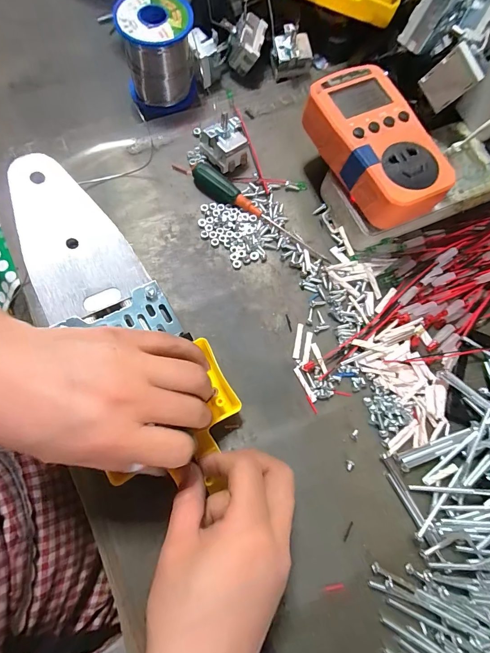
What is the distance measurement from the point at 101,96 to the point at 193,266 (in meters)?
0.204

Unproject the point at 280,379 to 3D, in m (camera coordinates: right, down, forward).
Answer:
(0.028, 0.043, 0.258)

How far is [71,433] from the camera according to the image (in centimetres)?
15.0

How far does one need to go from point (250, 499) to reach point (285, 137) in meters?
0.326

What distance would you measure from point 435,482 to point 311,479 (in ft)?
0.298

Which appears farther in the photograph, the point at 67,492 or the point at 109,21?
the point at 109,21

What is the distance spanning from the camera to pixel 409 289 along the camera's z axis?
11.32 inches

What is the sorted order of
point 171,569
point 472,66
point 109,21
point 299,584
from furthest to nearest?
point 109,21, point 472,66, point 299,584, point 171,569

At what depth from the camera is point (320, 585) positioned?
21.6 cm

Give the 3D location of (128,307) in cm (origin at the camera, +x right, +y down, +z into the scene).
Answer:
(-7.9, -1.2, 22.1)

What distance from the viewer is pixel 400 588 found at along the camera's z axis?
0.218m

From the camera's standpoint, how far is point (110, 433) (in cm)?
15.3

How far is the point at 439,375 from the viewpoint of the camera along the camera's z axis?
0.261 meters

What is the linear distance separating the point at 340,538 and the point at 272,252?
0.750 ft

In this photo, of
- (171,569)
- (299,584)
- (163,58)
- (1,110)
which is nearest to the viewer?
(171,569)

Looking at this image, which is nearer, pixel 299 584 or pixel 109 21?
pixel 299 584

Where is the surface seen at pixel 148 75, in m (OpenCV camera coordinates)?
(-0.088, -0.226, 0.305)

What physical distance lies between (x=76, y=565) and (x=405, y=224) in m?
0.403

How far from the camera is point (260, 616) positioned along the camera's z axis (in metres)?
0.149

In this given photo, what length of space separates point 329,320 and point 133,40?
0.286 m

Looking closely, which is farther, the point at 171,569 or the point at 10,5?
the point at 10,5

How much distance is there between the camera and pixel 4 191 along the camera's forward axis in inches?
10.91

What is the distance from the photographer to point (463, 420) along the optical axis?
26.0cm
